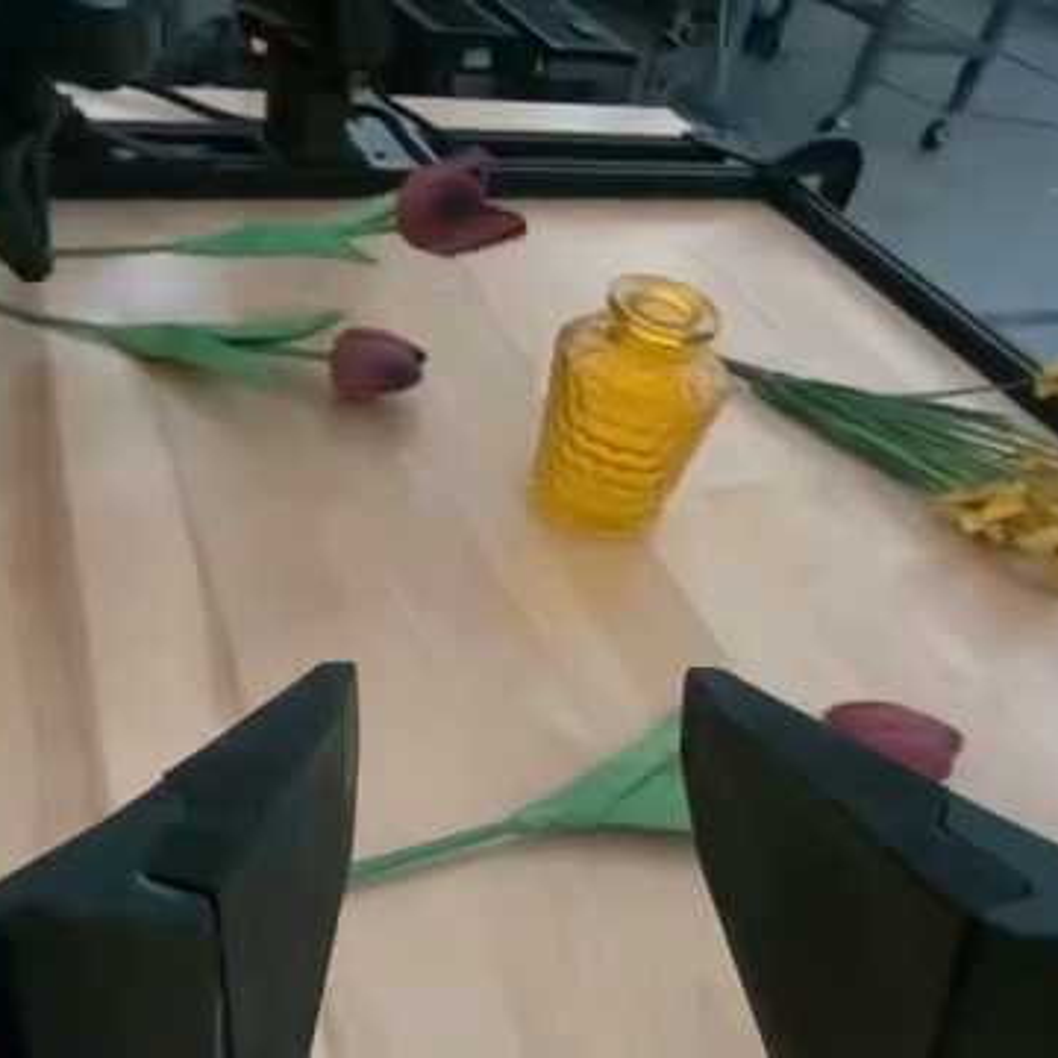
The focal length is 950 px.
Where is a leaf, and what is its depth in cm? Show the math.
Position in the image: (180, 342)
Endpoints: (99, 326), (260, 361)
Apparent size = √((260 - 99)² + (361 - 326)²) = 165 px
Real size ≈ 8.3 cm
Distance = focal length · real size / apparent size = 950 · 8.3 / 165 = 47.8 cm
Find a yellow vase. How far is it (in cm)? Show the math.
Position in the image: (639, 377)
Endpoints: (612, 535), (657, 277)
Apparent size = √((657 - 612)² + (535 - 277)²) = 262 px
Real size ≈ 10.8 cm
Distance = focal length · real size / apparent size = 950 · 10.8 / 262 = 39.2 cm
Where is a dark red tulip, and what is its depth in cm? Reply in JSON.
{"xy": [886, 724], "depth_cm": 32.8}
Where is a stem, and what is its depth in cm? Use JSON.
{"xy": [395, 862], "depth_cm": 28.8}
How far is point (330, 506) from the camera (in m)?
0.403
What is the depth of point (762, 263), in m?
0.653
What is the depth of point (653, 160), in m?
0.733
